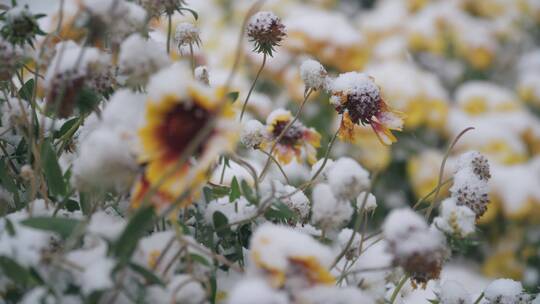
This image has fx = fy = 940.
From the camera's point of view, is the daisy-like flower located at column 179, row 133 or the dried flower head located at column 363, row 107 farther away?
The dried flower head

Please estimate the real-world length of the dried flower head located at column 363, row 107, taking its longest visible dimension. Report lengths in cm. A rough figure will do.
5 cm

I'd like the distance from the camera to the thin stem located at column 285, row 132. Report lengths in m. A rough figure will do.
0.63 m

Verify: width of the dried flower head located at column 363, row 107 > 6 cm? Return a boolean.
False

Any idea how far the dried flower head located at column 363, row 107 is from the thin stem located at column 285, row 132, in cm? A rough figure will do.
6 cm

